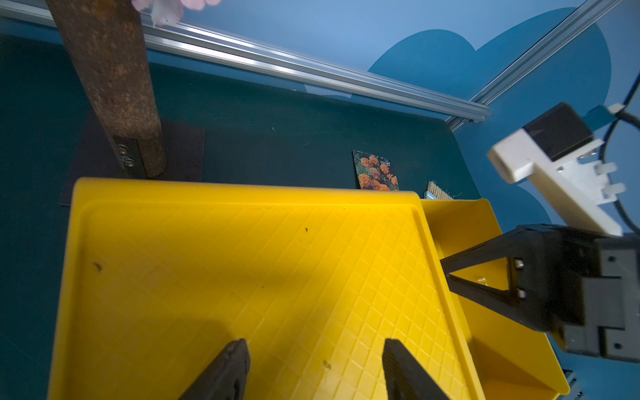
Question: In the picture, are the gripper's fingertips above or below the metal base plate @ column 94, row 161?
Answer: Below.

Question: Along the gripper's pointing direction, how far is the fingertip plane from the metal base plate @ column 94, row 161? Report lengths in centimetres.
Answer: 20.9

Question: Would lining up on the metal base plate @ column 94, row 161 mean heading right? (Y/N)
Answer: N.

